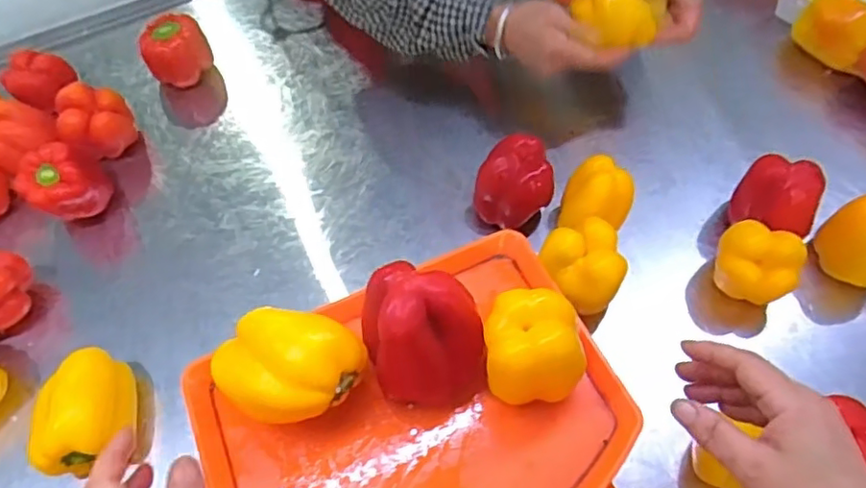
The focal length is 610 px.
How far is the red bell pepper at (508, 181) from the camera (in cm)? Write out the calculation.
Edges: (513, 133), (513, 229)
Physical span ≈ 10.0 cm
Span in pixels = 229 - 133 = 96 px
Depth = focal length · physical span / span in pixels = 610 · 10.0 / 96 = 63.5 cm
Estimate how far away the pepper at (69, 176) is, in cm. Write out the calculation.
Edges: (19, 161), (109, 202)
Physical span ≈ 10.9 cm
Span in pixels = √((109 - 19)² + (202 - 161)²) = 99 px
Depth = focal length · physical span / span in pixels = 610 · 10.9 / 99 = 67.2 cm
